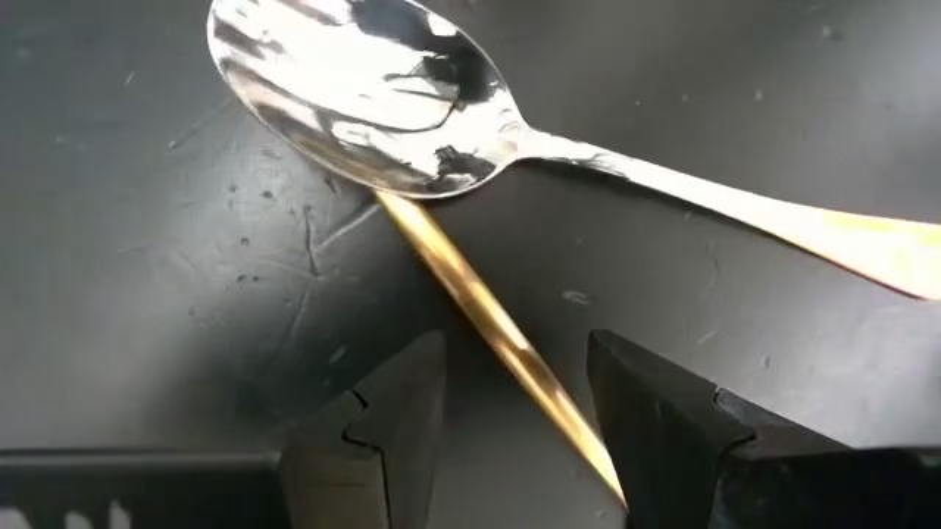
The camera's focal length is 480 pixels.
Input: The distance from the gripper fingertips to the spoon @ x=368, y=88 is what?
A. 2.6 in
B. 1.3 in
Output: A. 2.6 in
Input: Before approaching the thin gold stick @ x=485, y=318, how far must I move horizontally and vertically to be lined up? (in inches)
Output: left: 0.3 in, up: 0.3 in
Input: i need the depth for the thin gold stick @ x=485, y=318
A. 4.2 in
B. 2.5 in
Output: A. 4.2 in
